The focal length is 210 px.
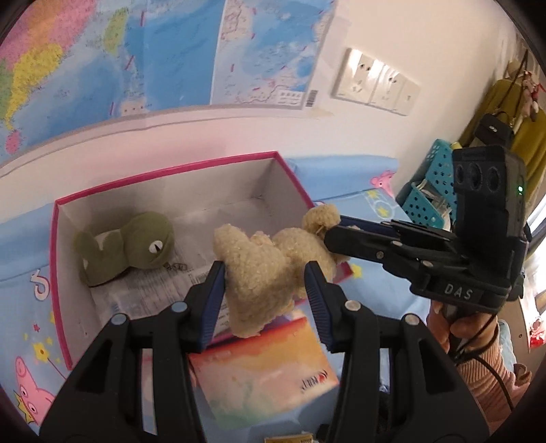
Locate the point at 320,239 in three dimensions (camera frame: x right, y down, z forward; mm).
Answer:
(38, 17, 140)

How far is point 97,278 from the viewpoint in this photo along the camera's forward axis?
16.9 cm

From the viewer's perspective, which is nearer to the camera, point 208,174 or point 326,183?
point 208,174

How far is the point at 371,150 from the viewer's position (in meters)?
0.419

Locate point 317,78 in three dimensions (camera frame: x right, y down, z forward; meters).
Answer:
(0.072, -0.185, 0.237)

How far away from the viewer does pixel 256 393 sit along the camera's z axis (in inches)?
5.21

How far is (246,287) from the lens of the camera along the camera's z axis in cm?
10.3

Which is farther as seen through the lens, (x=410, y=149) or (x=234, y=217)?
(x=410, y=149)

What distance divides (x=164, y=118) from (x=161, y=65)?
0.212 ft

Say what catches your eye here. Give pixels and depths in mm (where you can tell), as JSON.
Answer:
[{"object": "teal perforated basket", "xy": [433, 184], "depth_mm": 594}, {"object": "open pink box", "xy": [171, 170], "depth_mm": 206}, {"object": "colourful booklet", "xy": [270, 368], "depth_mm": 150}, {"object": "cream fleece plush toy", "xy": [259, 269], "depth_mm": 107}, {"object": "green frog plush", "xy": [126, 245], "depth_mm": 181}, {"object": "blue cartoon sheet", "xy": [20, 239]}]

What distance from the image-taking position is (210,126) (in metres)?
0.242

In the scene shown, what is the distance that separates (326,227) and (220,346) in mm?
140

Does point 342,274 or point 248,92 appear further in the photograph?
point 248,92

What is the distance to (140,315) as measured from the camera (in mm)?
181

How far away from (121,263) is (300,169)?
29.2cm

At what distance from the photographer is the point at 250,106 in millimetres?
241

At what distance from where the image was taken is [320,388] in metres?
0.143

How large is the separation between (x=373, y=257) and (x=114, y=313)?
10.10 inches
